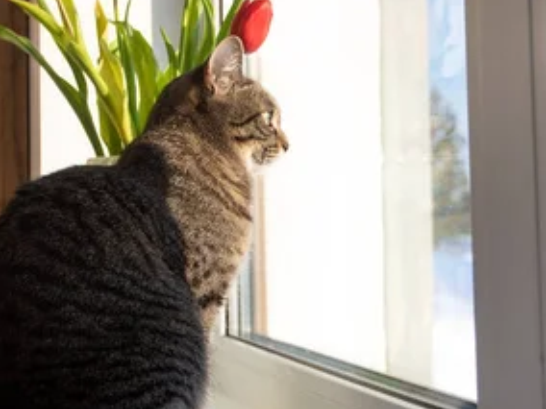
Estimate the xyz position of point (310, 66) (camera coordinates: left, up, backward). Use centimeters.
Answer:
(-6, 22, -132)

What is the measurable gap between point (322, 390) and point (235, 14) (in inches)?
19.7

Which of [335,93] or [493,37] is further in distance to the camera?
[335,93]

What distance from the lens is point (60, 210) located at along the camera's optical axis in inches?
33.9

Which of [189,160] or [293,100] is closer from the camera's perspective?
[189,160]

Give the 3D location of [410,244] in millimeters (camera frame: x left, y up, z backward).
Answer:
(-172, -50, -1052)

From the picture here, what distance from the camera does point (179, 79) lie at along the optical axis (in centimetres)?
106

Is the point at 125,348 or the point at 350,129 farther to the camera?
the point at 350,129

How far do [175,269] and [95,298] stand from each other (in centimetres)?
11

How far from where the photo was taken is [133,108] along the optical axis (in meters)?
1.17

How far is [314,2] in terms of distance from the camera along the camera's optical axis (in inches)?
51.6

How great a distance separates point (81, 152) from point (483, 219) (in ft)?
3.40

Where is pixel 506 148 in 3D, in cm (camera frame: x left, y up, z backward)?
(-17, 4, -59)

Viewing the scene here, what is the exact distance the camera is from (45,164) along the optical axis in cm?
150

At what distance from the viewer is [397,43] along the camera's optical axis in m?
1.08

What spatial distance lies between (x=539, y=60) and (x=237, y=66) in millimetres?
554

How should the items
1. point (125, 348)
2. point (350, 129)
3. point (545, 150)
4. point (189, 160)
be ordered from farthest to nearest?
point (350, 129) > point (189, 160) > point (125, 348) > point (545, 150)

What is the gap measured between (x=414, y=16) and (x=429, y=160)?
7.4 inches

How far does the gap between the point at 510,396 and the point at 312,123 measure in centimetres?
77

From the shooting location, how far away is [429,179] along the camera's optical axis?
97 cm

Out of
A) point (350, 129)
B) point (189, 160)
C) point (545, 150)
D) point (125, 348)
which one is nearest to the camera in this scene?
point (545, 150)

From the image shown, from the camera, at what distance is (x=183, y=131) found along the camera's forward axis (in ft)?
3.33

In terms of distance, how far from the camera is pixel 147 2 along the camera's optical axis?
1562mm
